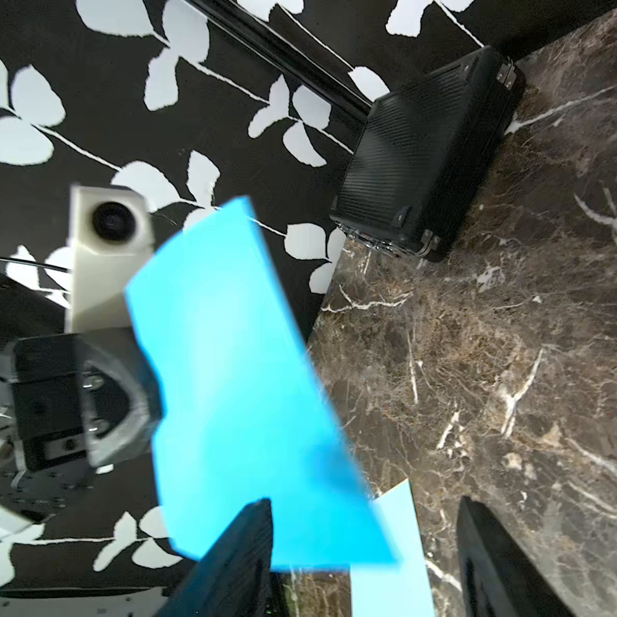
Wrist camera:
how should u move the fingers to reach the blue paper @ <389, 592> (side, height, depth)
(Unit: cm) 2.7 cm right, 27.7 cm down, 12.3 cm forward
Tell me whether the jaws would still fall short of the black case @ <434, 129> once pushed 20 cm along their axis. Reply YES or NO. YES
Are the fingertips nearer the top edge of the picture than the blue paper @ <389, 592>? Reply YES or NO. YES
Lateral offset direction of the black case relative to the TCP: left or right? right
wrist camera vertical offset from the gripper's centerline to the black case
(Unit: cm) 9.0 cm up
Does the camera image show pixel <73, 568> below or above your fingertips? below
